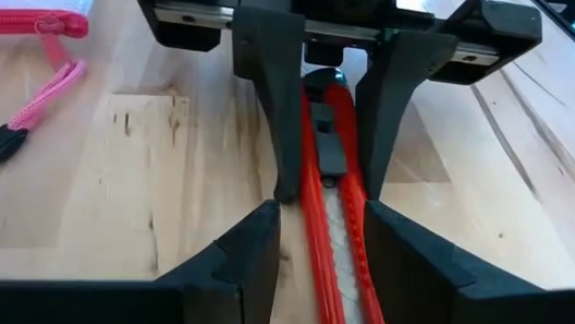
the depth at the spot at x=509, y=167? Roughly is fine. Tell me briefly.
Depth: 0.19 metres.
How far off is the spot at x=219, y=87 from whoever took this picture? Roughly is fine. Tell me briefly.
0.20 metres or so.
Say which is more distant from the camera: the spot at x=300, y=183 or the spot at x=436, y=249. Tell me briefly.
The spot at x=300, y=183 is deeper.
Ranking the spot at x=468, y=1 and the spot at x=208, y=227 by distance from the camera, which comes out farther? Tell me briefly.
The spot at x=468, y=1, it's more distant.
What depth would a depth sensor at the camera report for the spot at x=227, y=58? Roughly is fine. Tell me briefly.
Approximately 0.21 metres.
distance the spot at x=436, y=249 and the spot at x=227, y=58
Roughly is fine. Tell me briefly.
Just about 0.18 metres.
